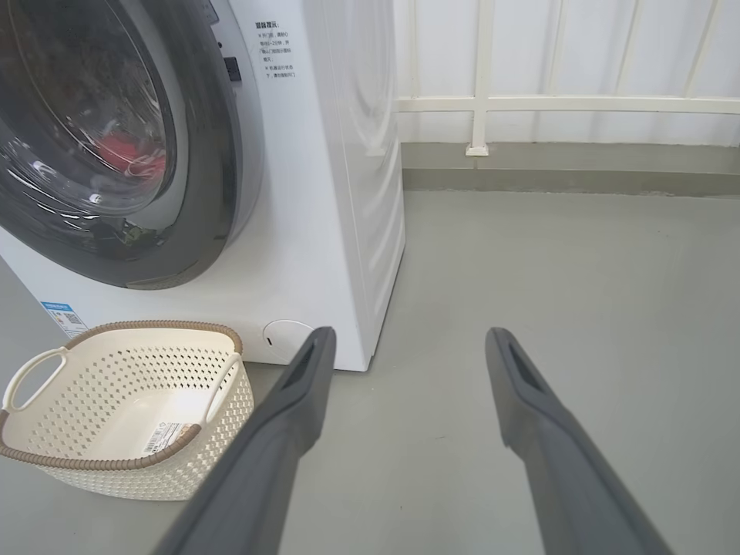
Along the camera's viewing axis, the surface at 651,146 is 44.0 in out.
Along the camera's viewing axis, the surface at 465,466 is 19.0 in out.
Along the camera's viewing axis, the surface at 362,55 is 18.9 in out.
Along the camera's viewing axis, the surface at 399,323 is 28.2 in out.
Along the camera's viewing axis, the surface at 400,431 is 21.1 in out.
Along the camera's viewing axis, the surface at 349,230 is 18.9 in out.
